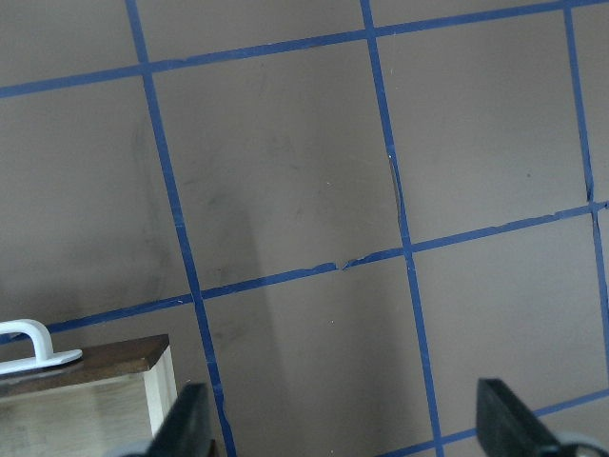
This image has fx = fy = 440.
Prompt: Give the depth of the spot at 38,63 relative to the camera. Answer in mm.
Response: about 426 mm

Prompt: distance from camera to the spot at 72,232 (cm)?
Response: about 44.5 cm

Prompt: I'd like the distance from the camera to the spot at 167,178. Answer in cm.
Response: about 45.4 cm

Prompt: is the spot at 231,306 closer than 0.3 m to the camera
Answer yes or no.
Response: no

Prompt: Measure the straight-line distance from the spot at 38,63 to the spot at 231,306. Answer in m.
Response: about 0.308 m

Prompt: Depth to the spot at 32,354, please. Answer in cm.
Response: about 45.0 cm

